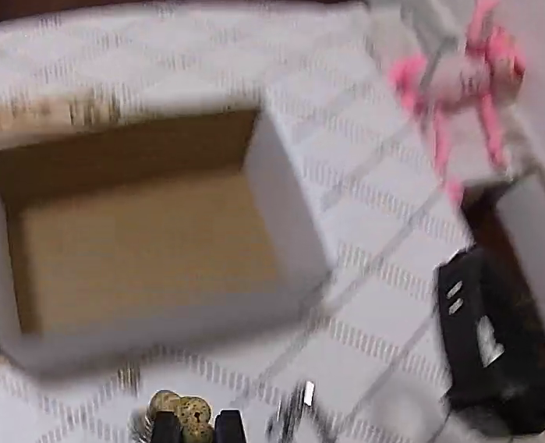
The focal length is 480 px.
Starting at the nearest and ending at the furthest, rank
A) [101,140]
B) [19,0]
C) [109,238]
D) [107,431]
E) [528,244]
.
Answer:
[107,431] < [101,140] < [109,238] < [528,244] < [19,0]

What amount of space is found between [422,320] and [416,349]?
0.072ft

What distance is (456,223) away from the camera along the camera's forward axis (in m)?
0.384

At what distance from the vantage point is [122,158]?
0.289m

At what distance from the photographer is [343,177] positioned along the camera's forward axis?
372mm

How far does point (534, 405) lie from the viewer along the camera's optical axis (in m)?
0.147

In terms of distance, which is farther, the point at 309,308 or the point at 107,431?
the point at 309,308

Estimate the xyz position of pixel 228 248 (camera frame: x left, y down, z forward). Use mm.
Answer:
(29, 18, 312)

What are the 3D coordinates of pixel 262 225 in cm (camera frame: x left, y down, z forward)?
(0.7, 0.3, 32.6)

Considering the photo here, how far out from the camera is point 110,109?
0.346 m

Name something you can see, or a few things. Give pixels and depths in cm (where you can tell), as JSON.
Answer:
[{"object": "floppy bead bracelet", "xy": [185, 421]}, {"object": "box", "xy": [142, 245], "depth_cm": 29.7}]

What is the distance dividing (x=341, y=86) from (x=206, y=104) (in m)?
0.186

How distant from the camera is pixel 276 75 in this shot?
1.345ft

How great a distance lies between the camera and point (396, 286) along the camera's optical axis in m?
0.338

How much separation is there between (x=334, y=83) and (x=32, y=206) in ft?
0.915

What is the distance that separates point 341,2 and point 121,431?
51.35 inches

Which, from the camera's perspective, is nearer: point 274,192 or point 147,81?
point 274,192

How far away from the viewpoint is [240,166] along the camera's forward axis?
13.49 inches
